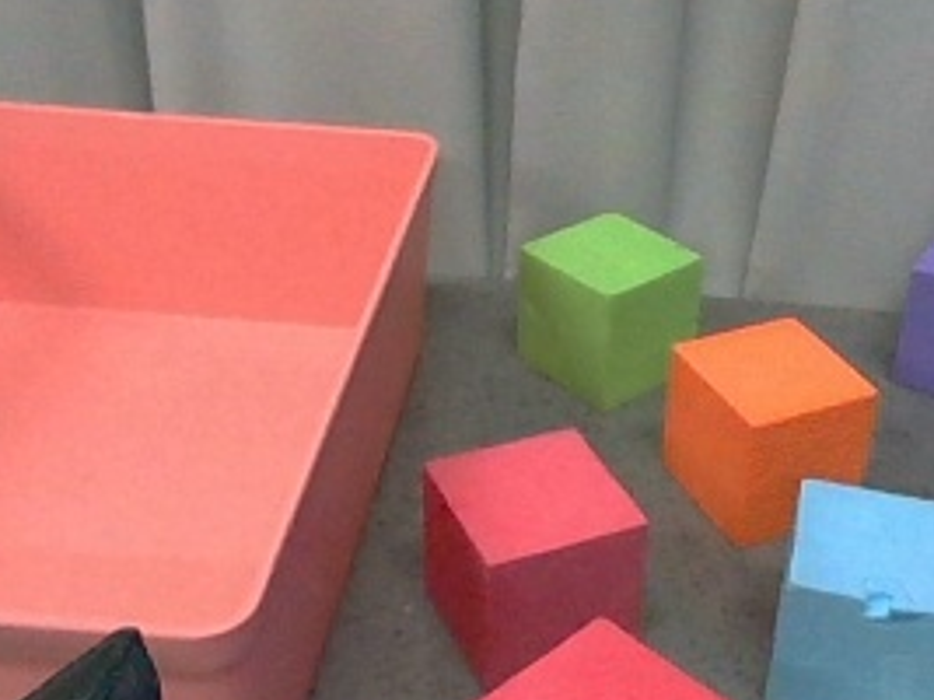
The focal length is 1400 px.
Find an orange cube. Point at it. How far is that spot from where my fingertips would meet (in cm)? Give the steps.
Where the fingertips would meet: at (745, 683), depth ≈ 10.2 cm
Orange cube: at (771, 411), depth ≈ 53.0 cm
Forward = object depth - fingertip depth = 53.0 - 10.2 = 42.8 cm
Right of the fingertips ≈ 5.3 cm
Down from the fingertips ≈ -2.6 cm
Distance = √(forward² + right² + down²) = √(42.8² + 5.3² + (-2.6)²) = 43.2 cm
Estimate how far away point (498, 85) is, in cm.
69.6
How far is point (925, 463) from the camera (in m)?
0.614
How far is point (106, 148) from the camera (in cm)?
63.2
